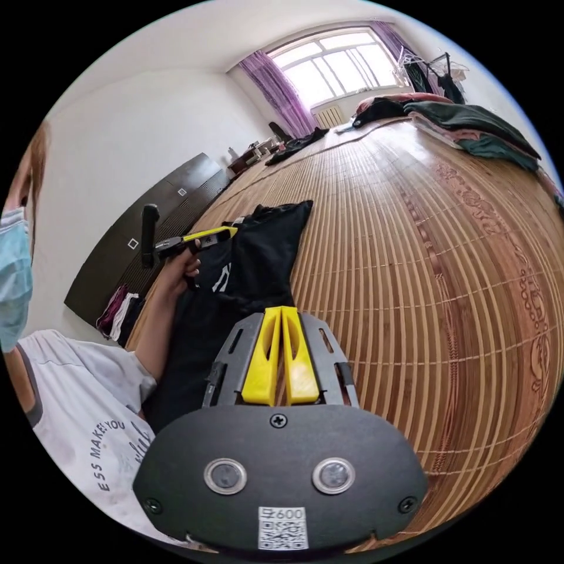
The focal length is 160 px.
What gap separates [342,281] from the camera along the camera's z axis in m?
0.228

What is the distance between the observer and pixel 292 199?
1.512ft

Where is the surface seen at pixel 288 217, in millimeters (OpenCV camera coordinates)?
(16, -181, 387)

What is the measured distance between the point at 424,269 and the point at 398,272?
0.116 feet

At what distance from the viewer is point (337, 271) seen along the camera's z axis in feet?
0.791

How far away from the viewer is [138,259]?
116.9cm

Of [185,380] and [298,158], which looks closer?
[185,380]

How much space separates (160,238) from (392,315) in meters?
1.858

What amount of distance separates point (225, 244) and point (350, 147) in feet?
2.045

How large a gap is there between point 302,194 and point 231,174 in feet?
7.703

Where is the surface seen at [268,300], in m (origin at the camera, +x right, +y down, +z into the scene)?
(-0.023, 0.016, 0.271)

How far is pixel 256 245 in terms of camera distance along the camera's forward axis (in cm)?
39.6

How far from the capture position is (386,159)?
0.314 meters

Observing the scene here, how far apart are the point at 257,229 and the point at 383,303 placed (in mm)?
379

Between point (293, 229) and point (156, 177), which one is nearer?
point (293, 229)

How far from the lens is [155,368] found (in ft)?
1.016

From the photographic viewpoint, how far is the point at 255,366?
0.069m

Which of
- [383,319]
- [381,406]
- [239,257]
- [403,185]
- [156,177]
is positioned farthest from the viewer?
[156,177]

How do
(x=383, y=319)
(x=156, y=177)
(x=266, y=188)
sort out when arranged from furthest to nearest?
(x=156, y=177) → (x=266, y=188) → (x=383, y=319)

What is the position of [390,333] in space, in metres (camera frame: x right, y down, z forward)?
(0.118, 0.047, 0.154)

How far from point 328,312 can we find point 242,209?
64.2 centimetres

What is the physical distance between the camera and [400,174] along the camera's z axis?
256mm
